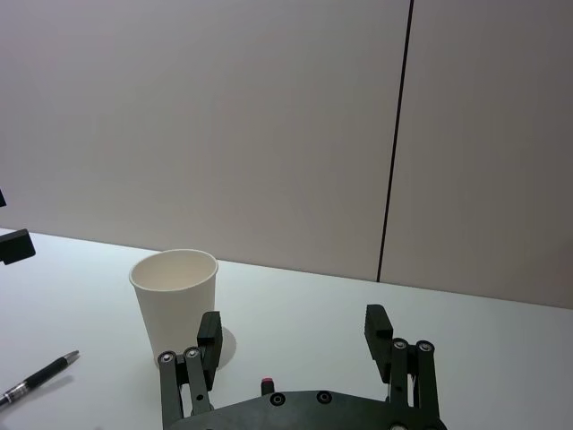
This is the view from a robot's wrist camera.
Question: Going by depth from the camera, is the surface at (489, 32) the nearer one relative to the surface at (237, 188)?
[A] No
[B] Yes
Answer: B

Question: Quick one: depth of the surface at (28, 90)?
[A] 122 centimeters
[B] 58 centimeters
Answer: B

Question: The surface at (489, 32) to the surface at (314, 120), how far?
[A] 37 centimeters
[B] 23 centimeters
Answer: B

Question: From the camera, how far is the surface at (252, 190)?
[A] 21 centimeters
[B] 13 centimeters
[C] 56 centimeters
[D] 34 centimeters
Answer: C

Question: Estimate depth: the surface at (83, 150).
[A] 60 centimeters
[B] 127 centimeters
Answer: A

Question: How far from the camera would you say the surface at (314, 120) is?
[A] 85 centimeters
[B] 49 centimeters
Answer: B

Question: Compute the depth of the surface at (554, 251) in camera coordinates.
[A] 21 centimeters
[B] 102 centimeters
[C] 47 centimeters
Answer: C

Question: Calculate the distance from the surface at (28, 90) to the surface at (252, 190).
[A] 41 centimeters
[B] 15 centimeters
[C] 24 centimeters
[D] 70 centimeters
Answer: A

